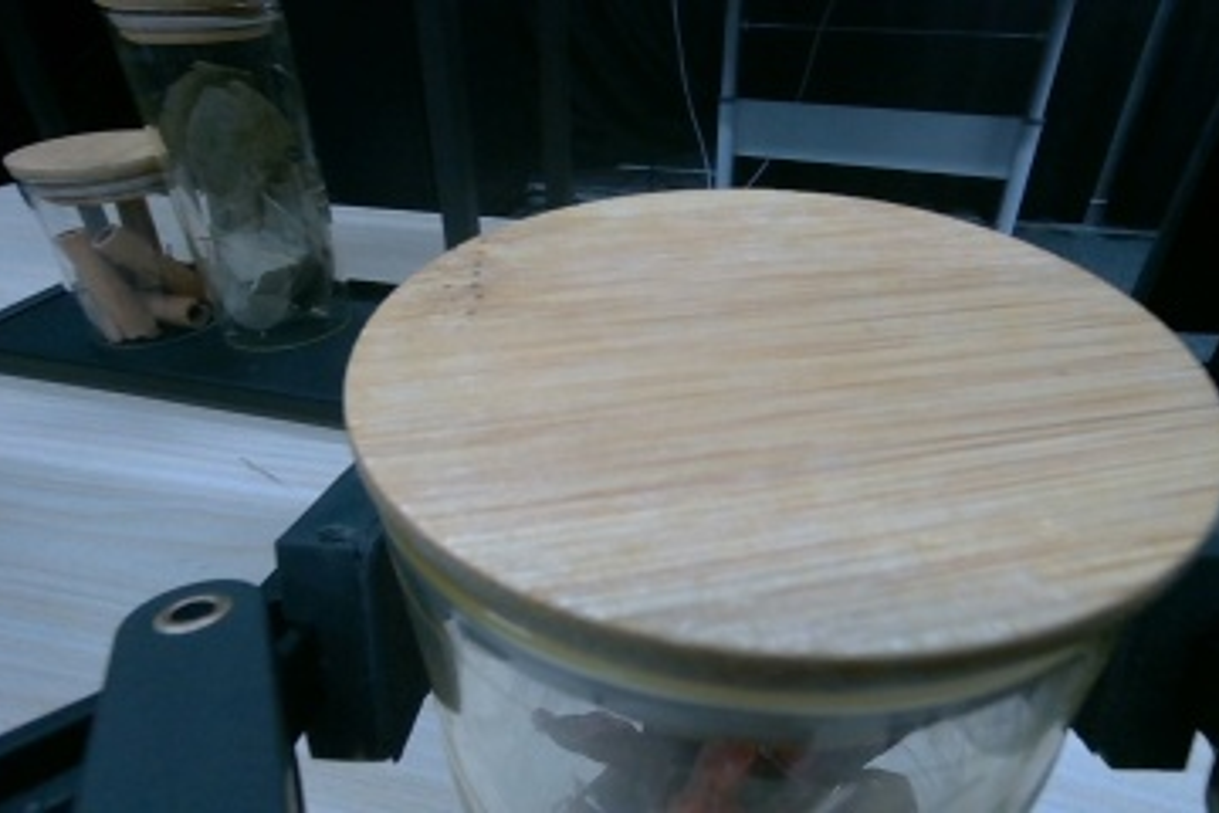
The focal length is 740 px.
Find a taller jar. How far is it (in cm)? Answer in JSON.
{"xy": [208, 59], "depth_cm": 29.4}
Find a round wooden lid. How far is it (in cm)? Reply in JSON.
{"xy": [116, 154], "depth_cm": 32.8}
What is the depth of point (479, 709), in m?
0.064
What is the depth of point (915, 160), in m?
1.884
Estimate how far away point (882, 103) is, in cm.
191.6
